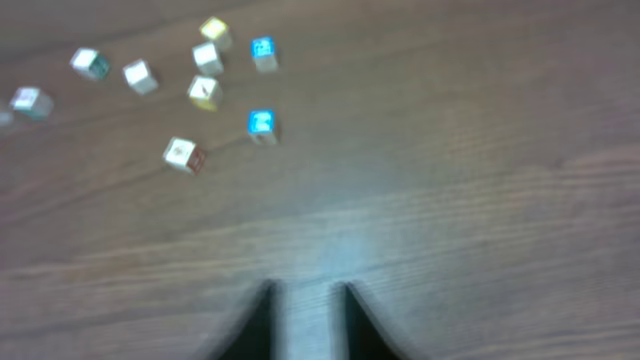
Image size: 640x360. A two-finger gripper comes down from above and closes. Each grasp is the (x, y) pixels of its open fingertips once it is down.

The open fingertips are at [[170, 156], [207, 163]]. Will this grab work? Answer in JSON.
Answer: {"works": true}

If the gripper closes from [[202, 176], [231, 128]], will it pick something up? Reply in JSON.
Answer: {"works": false, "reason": "slips"}

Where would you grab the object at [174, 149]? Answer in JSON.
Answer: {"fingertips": [[172, 185], [200, 135]]}

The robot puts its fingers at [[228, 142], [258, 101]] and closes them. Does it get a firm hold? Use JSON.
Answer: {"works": false, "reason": "misses"}

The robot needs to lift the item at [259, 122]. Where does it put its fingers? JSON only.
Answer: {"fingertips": [[247, 133], [287, 129]]}

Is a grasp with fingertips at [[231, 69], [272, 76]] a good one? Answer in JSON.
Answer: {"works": false, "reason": "slips"}

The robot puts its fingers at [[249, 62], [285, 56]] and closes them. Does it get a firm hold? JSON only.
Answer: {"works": true}

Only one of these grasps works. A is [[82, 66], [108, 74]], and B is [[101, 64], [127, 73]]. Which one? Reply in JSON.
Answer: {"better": "A", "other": "finger_hits_object"}

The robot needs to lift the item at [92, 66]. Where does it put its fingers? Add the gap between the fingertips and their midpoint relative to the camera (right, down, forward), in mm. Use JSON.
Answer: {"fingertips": [[79, 74], [114, 63]], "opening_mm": 59, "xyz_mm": [-346, -172, 504]}

